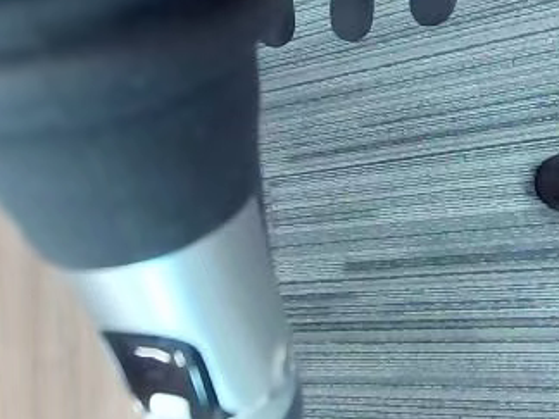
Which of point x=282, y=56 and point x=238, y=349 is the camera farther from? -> Point x=282, y=56.
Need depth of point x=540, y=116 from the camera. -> 55.6 cm.
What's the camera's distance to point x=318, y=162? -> 66.6 cm.
